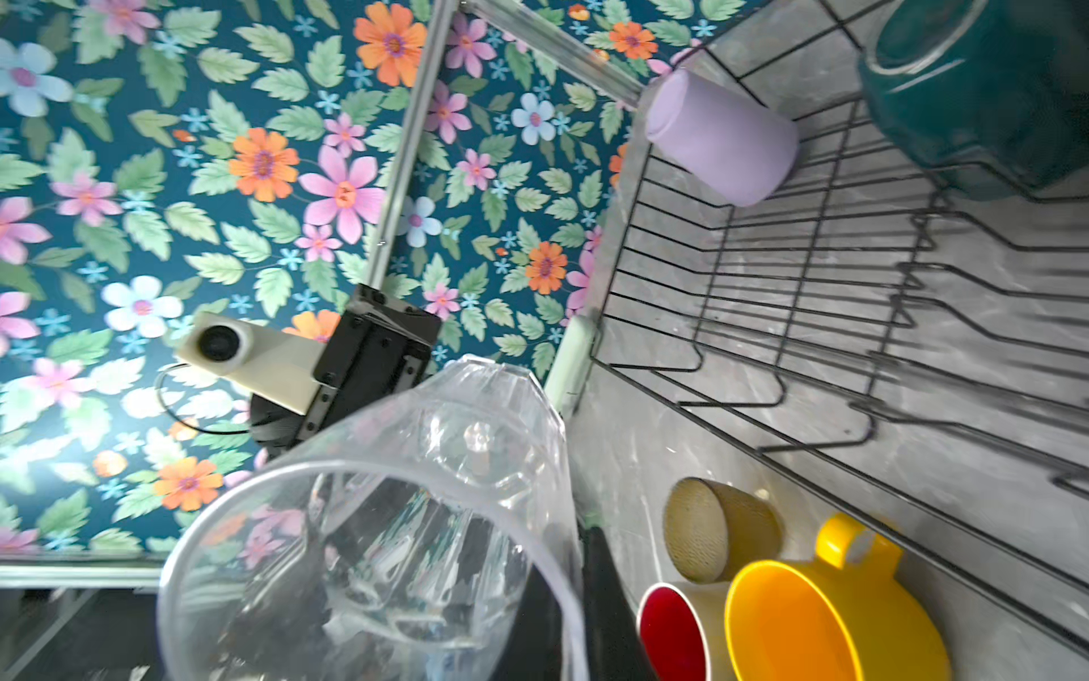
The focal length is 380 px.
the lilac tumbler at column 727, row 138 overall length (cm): 14.5
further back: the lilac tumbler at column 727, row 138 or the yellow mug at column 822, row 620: lilac tumbler
